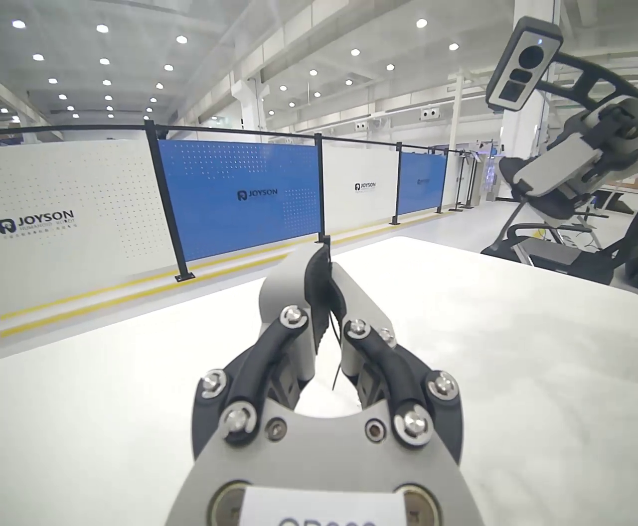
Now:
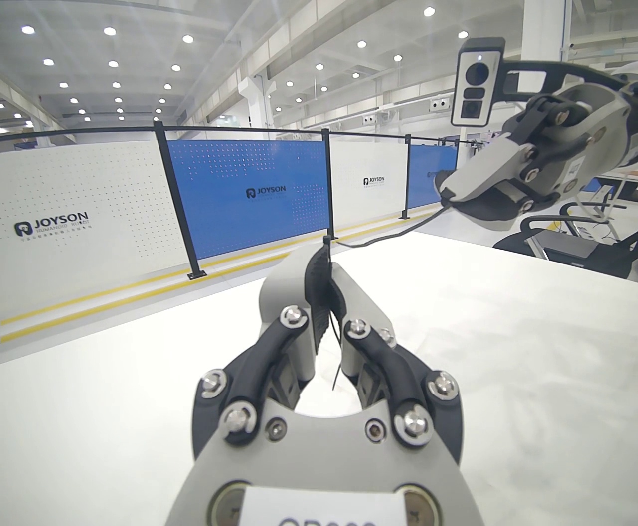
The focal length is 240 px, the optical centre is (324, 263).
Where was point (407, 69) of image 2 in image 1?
[399, 78]
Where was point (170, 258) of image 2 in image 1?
[157, 259]
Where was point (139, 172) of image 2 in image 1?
[128, 171]
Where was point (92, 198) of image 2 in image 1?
[79, 196]
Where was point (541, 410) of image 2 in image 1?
[530, 411]
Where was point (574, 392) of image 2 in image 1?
[561, 394]
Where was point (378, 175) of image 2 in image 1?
[369, 181]
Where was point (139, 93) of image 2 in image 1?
[130, 91]
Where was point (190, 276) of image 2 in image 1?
[178, 278]
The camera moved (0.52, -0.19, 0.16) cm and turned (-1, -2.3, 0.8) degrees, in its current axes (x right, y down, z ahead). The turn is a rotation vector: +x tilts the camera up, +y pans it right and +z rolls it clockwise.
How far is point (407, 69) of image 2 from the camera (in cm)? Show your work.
In image 1: (399, 78)
Lens distortion: too large to triangulate
Depth ≈ 480.4 cm
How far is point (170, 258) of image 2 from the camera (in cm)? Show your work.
In image 1: (157, 259)
Lens distortion: small
Without the rotation = (157, 259) rotated by (1, 2.3, -0.8) degrees = (171, 257)
Parallax in x = 171 − 170 = 1 px, too small to triangulate
Depth ≈ 183.6 cm
